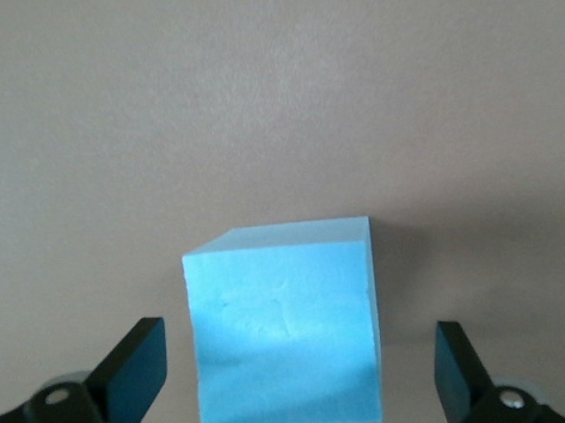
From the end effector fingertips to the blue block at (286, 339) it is 0.018 meters.
